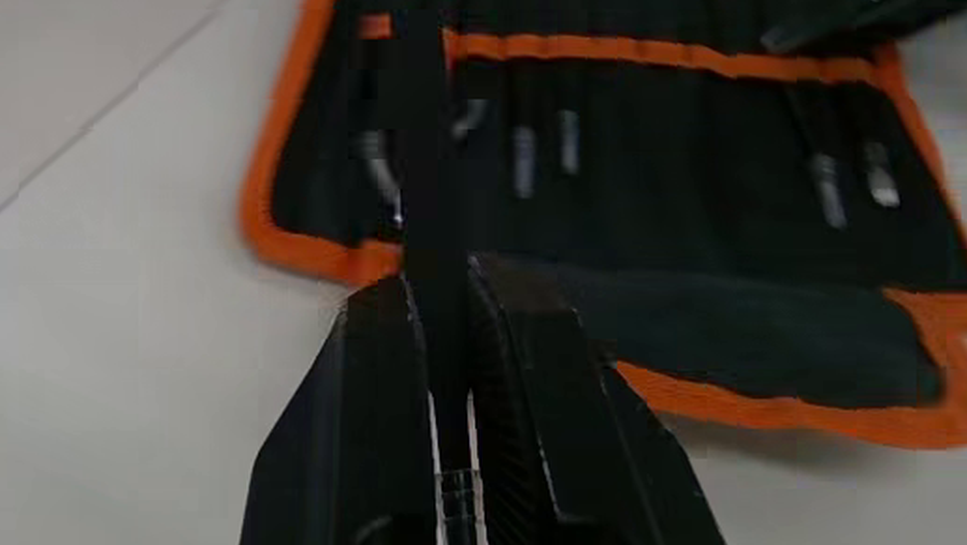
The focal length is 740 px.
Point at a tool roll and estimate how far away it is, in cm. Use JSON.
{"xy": [741, 218], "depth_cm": 22.1}
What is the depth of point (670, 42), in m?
0.261
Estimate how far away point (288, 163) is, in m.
0.236
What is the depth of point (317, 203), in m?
0.229
